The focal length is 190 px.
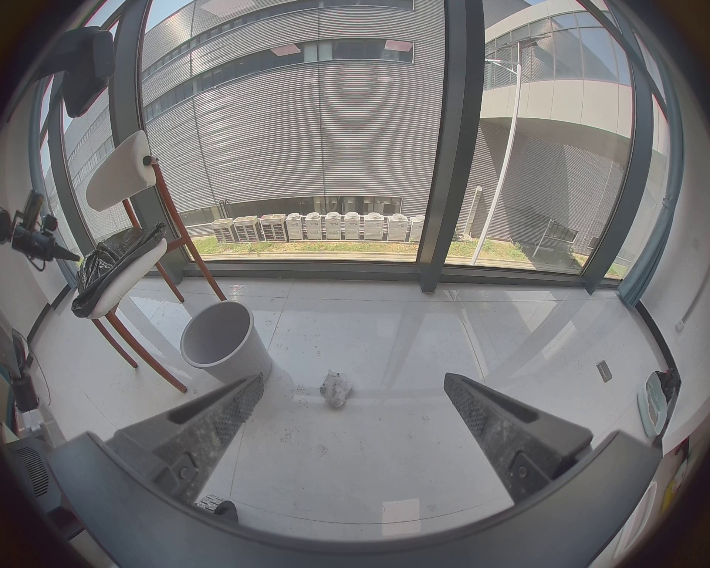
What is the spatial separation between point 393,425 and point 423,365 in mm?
228

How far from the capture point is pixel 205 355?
0.492 m

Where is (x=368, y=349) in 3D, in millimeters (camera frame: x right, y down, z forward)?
(53, 235, 679)

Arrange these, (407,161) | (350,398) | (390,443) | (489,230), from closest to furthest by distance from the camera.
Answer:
(390,443) → (350,398) → (407,161) → (489,230)

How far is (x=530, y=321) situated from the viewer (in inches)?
29.22

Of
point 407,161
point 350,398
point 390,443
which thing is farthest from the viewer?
point 407,161

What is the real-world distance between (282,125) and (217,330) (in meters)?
0.790

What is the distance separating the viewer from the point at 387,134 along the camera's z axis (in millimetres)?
617

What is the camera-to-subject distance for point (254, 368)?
49.9 centimetres

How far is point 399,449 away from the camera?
16.84 inches

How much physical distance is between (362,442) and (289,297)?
2.181 feet

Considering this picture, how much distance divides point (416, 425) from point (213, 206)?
1.267 metres

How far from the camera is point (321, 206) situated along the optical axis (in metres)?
0.825

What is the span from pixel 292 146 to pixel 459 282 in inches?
40.52

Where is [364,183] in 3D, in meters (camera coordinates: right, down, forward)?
(0.043, -0.426, 0.752)

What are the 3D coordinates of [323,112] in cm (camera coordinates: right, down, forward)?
(-11.7, -64.7, 56.8)

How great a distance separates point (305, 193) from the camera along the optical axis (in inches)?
31.08

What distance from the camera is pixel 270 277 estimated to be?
38.64 inches

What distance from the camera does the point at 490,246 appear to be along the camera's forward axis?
2.962ft

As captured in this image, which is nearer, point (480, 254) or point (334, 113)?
point (334, 113)

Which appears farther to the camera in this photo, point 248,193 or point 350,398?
point 248,193

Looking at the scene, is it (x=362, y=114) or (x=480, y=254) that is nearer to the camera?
(x=362, y=114)

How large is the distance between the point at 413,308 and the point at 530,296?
77.9 cm
